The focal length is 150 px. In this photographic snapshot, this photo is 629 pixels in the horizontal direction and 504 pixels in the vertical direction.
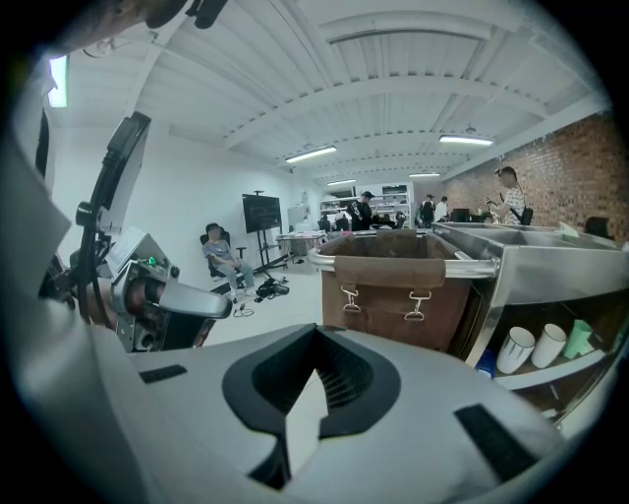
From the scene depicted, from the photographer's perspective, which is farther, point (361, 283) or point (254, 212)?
point (254, 212)

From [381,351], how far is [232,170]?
361.2 cm

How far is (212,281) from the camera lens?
94.27 inches

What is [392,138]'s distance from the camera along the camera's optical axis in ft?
8.60

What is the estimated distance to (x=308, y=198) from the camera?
4.65 metres

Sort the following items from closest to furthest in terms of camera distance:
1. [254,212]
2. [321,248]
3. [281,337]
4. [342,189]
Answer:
[281,337]
[321,248]
[254,212]
[342,189]

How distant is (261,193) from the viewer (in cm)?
342.1

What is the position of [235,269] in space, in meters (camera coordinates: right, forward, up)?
(-1.304, 2.283, -0.352)

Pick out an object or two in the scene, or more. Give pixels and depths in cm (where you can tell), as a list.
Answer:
- seated person [218,257]: 219.4 cm
- pocket [394,286]

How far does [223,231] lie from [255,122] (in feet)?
6.75

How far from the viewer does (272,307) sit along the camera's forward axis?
81.63 inches

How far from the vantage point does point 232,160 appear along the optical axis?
2.69m

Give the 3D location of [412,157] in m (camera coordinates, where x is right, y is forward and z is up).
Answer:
(2.743, 3.281, 2.533)

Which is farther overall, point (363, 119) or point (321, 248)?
point (363, 119)

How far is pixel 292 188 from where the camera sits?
14.469ft

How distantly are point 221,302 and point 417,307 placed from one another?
269mm

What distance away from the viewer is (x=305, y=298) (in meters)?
2.24

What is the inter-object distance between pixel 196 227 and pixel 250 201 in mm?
1257
